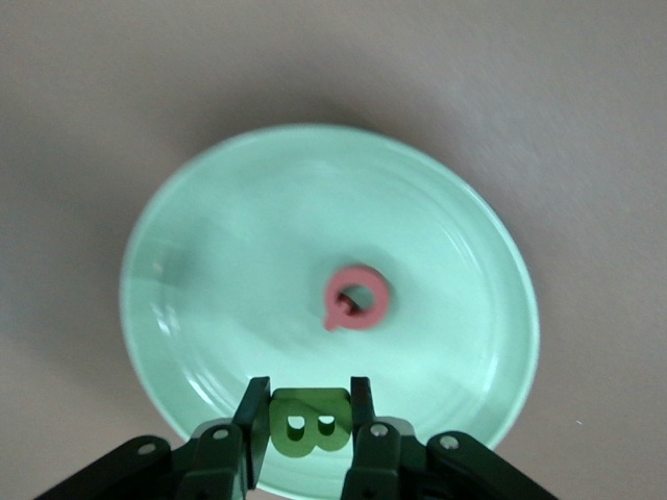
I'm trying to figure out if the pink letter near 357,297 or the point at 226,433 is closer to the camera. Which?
the point at 226,433

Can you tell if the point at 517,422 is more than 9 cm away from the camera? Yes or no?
yes

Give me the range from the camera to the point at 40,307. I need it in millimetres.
239 mm

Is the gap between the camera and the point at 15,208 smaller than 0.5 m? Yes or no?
yes

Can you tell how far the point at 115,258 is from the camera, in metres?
0.222 m

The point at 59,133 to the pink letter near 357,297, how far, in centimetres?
17.4 cm

